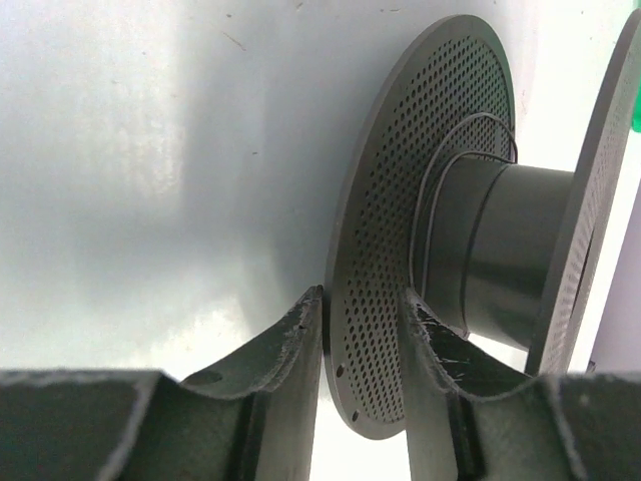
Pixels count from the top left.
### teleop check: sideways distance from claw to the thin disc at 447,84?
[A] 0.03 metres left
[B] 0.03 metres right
B

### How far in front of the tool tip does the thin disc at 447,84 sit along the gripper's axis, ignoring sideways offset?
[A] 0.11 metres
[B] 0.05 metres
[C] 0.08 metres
C

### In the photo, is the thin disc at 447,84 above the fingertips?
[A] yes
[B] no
A

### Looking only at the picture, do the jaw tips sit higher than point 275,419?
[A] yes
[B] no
A

